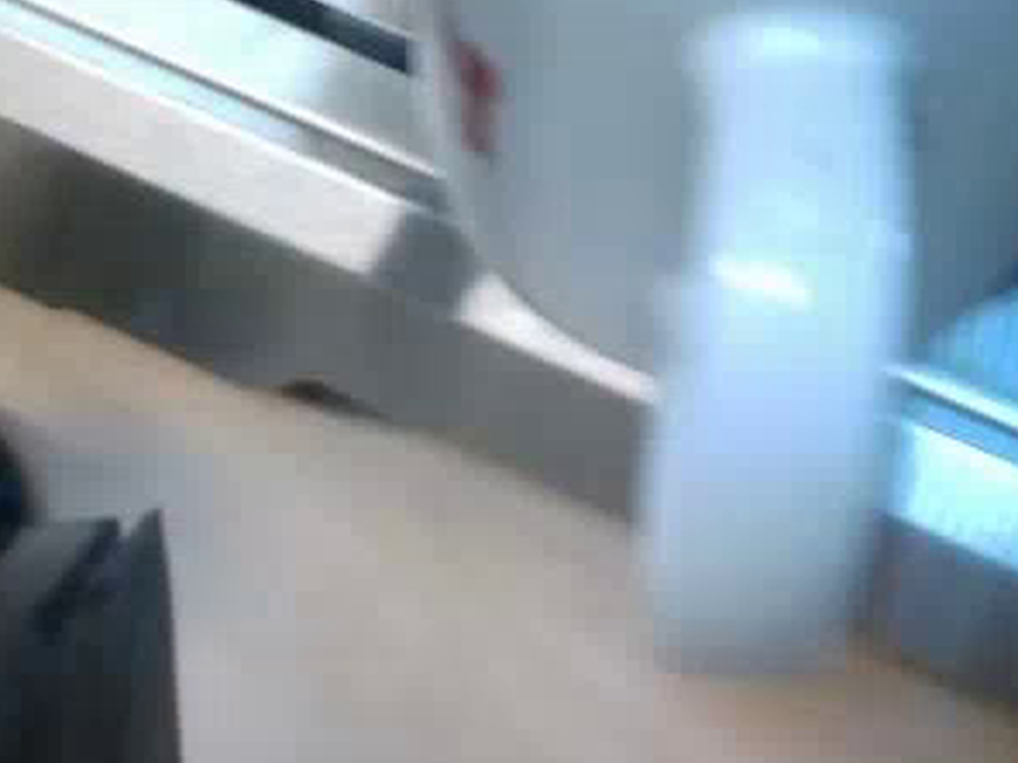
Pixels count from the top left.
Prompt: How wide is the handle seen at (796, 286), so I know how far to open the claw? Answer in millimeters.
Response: A grasp on the handle seen at (796, 286) requires a jaw opening of about 18 millimetres.

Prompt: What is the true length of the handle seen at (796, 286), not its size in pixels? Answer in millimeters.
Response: Measured along its longest side, the handle seen at (796, 286) is about 56 millimetres.

